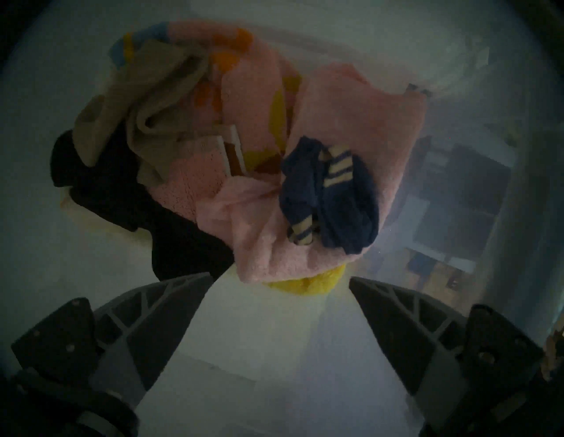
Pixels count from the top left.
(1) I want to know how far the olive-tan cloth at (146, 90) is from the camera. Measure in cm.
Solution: 15.9 centimeters
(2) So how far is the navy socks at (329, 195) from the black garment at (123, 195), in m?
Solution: 0.190 meters
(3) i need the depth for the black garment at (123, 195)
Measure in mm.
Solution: 188 millimeters
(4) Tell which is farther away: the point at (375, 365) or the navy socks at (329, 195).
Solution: the point at (375, 365)
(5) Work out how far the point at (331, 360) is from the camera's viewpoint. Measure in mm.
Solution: 300 millimeters
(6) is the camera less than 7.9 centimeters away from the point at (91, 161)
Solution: no
